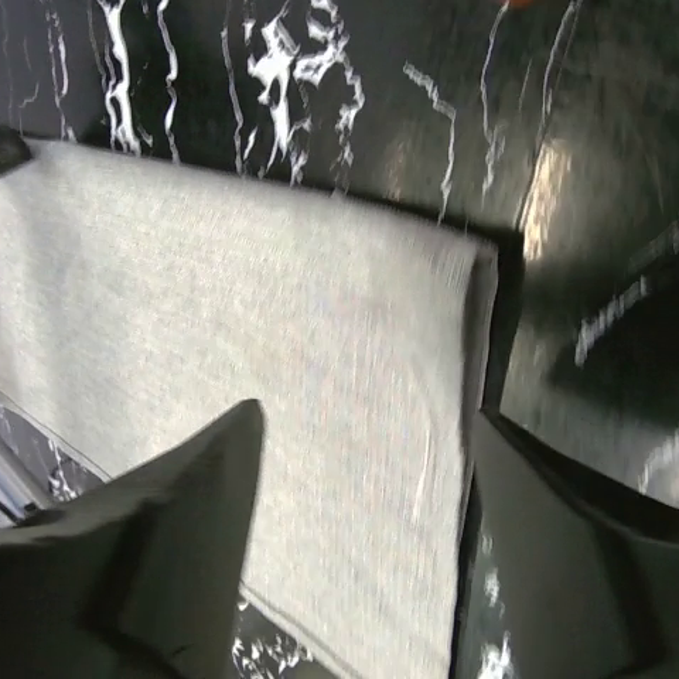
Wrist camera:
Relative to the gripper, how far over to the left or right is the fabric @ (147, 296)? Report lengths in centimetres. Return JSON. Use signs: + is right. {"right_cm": -11.2}
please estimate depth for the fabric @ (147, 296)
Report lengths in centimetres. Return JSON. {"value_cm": 28.6}
